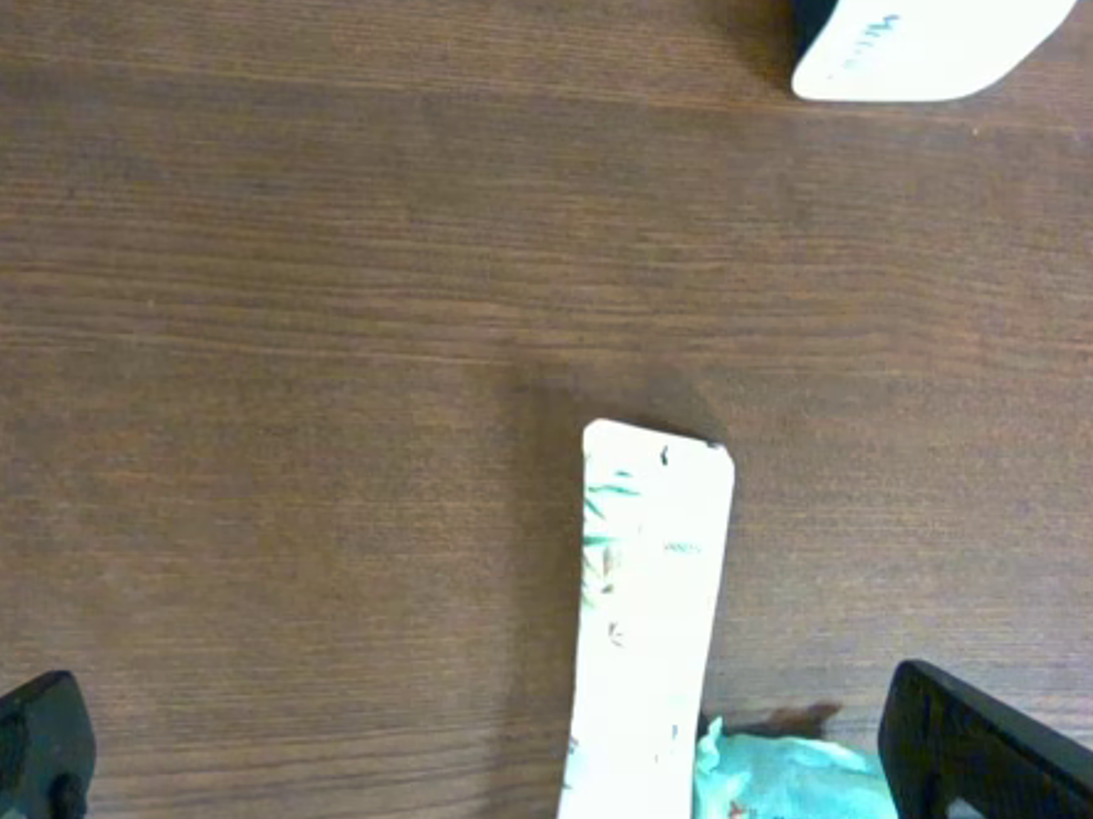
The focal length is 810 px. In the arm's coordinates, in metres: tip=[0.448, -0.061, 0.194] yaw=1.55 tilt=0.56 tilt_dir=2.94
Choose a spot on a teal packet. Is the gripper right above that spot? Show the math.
Teal packet: pixel (795, 810)
Going straight down, the gripper lands at: (425, 574)
Error right in the picture ~ 0.127 m
Error up in the picture ~ -0.077 m
Picture right, in the arm's axes = (cos(yaw), sin(yaw)) = (cos(1.55), sin(1.55)) = (0.021, 1.000)
Picture up, in the arm's axes = (-sin(yaw), cos(yaw)) = (-1.000, 0.021)
Move = error right * picture right + error up * picture up = 0.127 * (0.021, 1.000) + (-0.077) * (-1.000, 0.021) = (0.080, 0.125) m
Goal = tip + move = (0.448, -0.061) + (0.080, 0.125) = (0.528, 0.064) m
Length of the move = sqrt(0.080**2 + 0.125**2) = 0.148 m
Lined up (within 0.02 m)? 0.148 >= 0.02, so no
